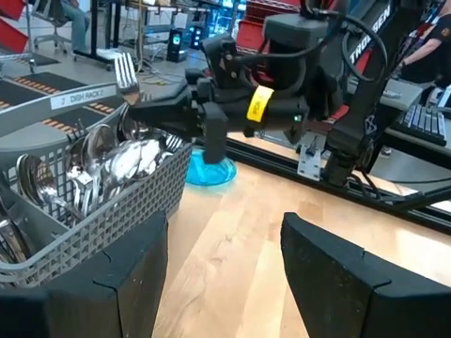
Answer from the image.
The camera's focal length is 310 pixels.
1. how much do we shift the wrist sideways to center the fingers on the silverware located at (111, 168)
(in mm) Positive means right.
-110
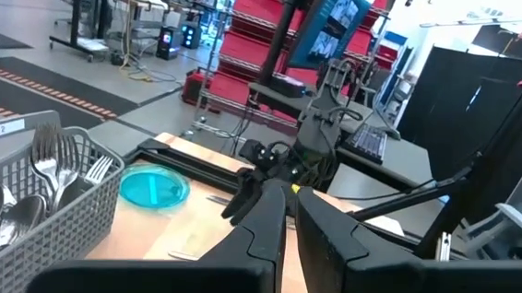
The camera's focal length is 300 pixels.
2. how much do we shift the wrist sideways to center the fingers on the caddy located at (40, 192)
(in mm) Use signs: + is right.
-283
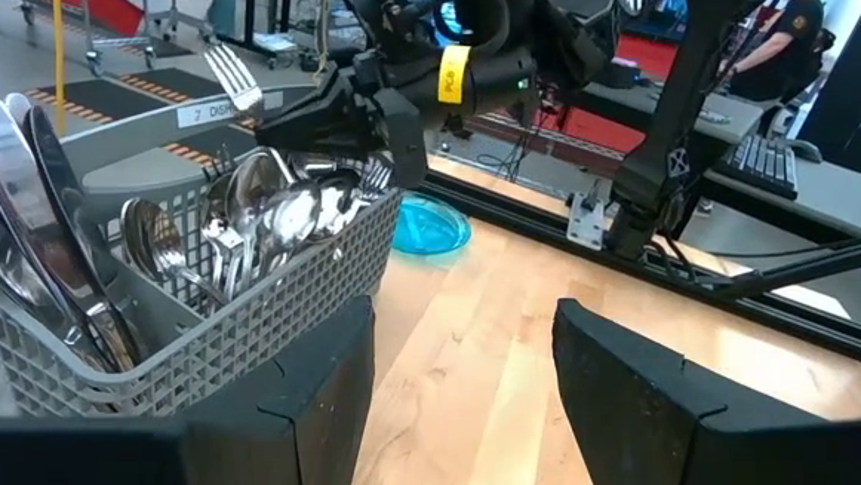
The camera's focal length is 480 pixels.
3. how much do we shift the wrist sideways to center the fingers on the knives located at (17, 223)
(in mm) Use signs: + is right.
-192
